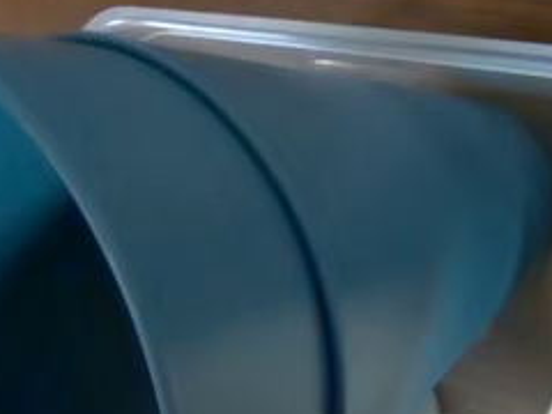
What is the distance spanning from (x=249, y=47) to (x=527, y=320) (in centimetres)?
14.9

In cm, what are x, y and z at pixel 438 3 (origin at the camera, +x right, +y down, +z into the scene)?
(5.6, -7.0, 25.6)

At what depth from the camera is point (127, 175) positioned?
83 mm

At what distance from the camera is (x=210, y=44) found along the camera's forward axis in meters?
0.31

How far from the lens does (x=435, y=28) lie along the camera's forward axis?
0.844 ft

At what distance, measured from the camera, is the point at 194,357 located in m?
0.08

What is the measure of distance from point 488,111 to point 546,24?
0.04 meters

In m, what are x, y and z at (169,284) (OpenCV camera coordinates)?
(-0.011, 0.008, 0.080)

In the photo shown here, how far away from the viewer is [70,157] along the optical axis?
0.256 feet

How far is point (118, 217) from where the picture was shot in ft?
0.26

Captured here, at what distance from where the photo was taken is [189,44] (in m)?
0.32

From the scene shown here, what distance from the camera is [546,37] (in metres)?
0.24

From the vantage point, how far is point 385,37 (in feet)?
0.88

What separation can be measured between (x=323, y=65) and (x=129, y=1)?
10.1 cm

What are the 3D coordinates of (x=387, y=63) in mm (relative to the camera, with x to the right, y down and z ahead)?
(41, -52, 268)
